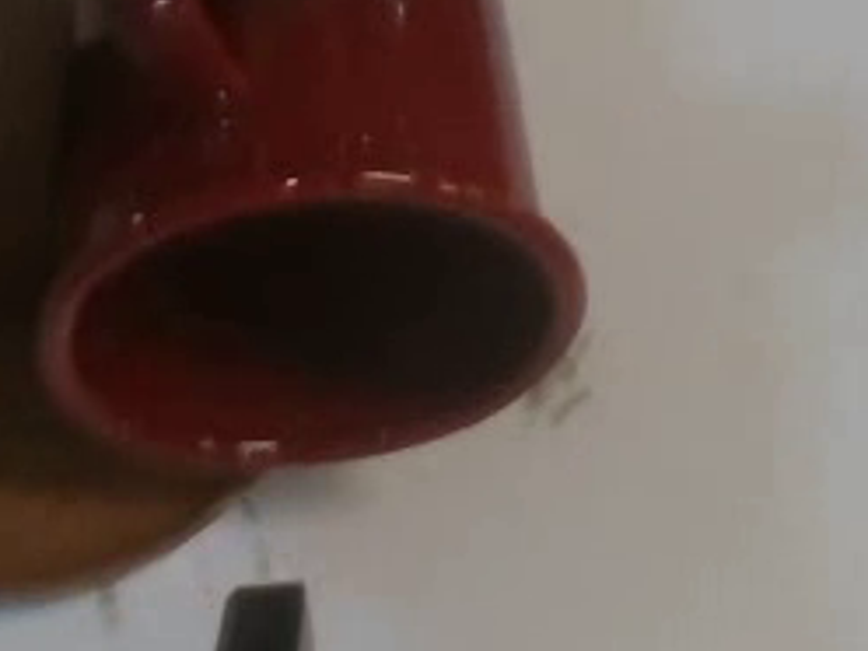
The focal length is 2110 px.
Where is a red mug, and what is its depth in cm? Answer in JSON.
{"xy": [316, 271], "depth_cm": 43.7}
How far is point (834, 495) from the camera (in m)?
0.481
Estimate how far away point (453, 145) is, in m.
0.354
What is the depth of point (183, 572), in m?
0.443
